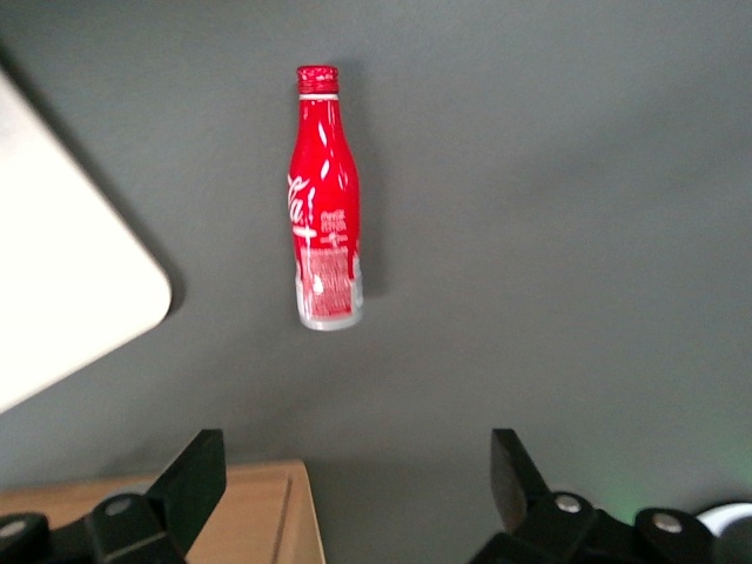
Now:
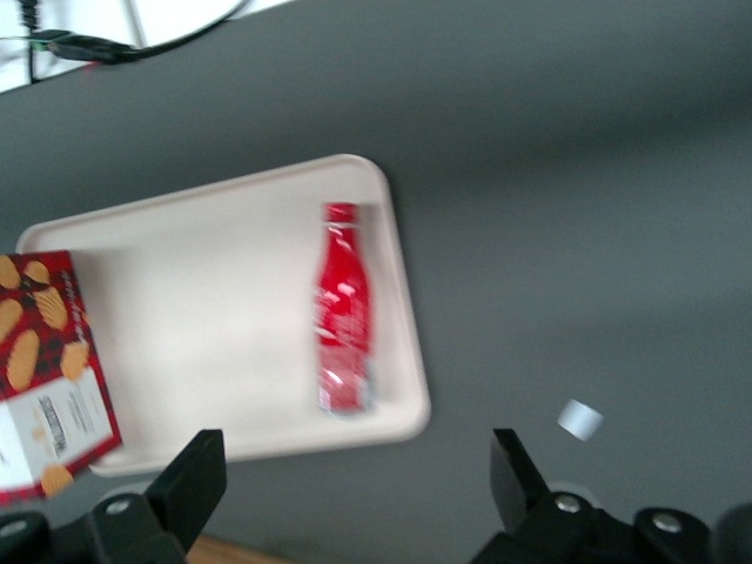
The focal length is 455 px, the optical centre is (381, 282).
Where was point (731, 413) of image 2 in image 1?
[497, 175]
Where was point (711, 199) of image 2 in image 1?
out of view
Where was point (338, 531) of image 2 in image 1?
[156, 444]
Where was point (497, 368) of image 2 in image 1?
[229, 215]
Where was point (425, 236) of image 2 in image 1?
[66, 80]
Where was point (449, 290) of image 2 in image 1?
[131, 142]
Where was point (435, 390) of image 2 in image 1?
[176, 265]
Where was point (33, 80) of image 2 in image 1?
out of view
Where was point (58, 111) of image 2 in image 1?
out of view
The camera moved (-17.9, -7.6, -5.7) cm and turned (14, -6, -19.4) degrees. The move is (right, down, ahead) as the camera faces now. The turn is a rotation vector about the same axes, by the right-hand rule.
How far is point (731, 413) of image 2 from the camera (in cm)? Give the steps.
Match in image 1: (497, 175)
Lens distortion: small
Without the rotation = (497, 175) rotated by (-14, 6, 19.4) degrees = (557, 338)
Shift in x = 557 − 731 = -174 px
Pixels from centre = 557 − 381 = 176 px
Depth = (focal length × move right − pixels from centre × move ahead) ÷ shift = (455 × (-17.9) − 176 × (-5.7)) ÷ (-174) = (-8144.5 − (-1003.2)) ÷ (-174) = -7141.3 ÷ (-174) = 41.0 cm
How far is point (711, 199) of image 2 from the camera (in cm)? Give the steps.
Match in image 1: out of view, so can't triangulate
Depth by eye ≈ 38.1 cm
